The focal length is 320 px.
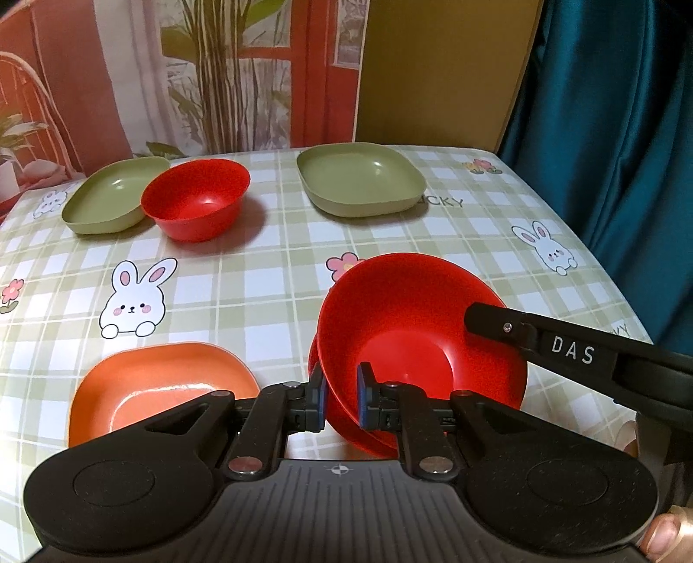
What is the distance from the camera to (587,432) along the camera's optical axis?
0.206 m

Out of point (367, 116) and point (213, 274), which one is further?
point (367, 116)

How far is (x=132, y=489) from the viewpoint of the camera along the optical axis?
43mm

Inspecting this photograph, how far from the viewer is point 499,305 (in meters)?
0.177

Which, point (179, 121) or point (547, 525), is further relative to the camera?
point (179, 121)

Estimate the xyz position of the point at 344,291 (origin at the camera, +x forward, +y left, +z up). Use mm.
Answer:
(174, -3, -1)

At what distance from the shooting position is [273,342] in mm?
252

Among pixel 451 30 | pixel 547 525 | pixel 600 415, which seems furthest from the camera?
pixel 451 30

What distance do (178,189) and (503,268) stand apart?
0.379m

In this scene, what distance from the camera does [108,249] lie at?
297mm

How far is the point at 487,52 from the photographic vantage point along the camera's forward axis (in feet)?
1.318

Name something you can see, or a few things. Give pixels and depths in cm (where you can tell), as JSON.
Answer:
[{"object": "teal curtain", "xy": [614, 108]}, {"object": "green plate", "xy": [106, 199], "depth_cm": 34.5}, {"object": "table", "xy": [268, 276], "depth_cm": 29.4}, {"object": "orange plate", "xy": [160, 385], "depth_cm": 20.6}]

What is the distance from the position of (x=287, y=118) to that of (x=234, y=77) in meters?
0.114

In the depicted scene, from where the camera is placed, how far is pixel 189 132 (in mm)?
450

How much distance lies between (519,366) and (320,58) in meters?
0.473

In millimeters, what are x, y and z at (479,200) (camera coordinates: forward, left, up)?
(413, -197, 127)

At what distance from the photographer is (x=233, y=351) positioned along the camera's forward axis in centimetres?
24.2

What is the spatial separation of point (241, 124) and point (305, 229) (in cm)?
27.1
